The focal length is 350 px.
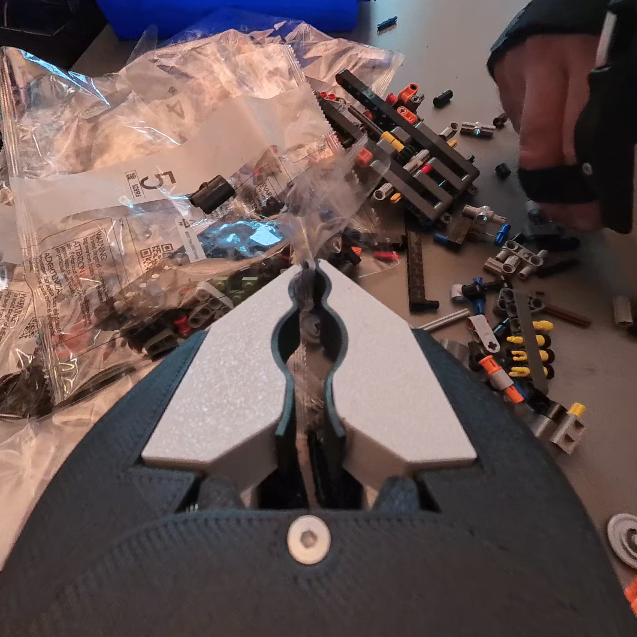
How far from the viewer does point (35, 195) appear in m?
0.18

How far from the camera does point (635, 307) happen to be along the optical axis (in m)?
0.20

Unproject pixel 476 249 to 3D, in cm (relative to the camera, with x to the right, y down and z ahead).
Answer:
(10.0, -4.5, 21.9)

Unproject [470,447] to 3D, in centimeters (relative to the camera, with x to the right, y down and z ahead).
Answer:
(2.9, 2.4, 6.8)

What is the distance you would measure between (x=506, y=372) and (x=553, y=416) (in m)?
0.03

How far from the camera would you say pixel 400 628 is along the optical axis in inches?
1.72

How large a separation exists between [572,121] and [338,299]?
150 millimetres

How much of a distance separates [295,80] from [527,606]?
26.1 cm

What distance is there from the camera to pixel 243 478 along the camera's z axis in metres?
0.07

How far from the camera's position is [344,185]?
151 mm

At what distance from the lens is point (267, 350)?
3.48 inches

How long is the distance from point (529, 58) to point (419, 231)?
0.10 meters

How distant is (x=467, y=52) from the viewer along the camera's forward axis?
31.5 centimetres

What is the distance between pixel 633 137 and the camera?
13.5 centimetres

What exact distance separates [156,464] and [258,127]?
7.88 inches

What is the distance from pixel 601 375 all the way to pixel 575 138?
0.384ft

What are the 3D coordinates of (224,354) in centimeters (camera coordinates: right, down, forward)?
(-2.4, 0.9, 8.7)

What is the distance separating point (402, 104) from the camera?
256mm
